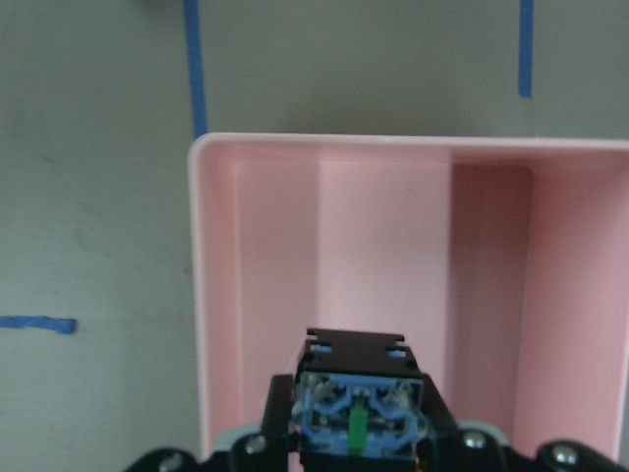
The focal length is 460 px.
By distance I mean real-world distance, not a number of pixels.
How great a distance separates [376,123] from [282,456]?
0.26m

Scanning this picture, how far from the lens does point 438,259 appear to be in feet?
1.10

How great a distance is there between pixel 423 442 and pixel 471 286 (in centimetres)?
23.0

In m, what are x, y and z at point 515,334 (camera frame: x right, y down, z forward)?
(0.153, 0.074, 0.348)

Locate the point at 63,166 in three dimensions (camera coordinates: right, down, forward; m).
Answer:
(-0.176, -0.050, 0.317)

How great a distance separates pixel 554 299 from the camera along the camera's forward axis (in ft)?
1.04

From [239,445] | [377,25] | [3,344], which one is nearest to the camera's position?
[239,445]

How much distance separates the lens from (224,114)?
316 mm

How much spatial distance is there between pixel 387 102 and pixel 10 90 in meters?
0.26

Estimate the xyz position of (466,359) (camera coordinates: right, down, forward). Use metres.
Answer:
(0.115, 0.093, 0.349)

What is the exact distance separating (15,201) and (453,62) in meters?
0.32

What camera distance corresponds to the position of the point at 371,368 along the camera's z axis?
5.29 inches

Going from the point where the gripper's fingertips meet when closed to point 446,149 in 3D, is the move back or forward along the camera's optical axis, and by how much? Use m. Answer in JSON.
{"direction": "forward", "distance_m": 0.095}

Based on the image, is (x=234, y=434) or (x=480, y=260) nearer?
(x=234, y=434)

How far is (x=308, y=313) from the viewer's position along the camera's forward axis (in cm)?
33.6

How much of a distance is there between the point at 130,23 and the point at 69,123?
8.0cm

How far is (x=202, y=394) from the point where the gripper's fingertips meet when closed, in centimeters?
11.3

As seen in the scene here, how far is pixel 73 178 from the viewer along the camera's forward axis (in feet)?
1.04

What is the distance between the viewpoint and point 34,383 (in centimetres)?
33.8

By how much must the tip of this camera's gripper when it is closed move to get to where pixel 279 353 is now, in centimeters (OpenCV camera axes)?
(-3.9, 2.8, 17.9)

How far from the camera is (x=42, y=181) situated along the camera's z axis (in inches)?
12.52

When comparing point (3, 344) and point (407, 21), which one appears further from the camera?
point (3, 344)

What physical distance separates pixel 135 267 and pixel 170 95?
0.12 meters

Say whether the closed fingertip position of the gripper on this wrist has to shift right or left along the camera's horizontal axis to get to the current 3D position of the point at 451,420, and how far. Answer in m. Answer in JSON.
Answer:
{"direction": "right", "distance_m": 0.025}

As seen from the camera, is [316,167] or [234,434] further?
[316,167]

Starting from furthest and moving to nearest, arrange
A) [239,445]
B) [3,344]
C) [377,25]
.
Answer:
1. [3,344]
2. [377,25]
3. [239,445]

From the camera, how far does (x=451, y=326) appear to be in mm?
345
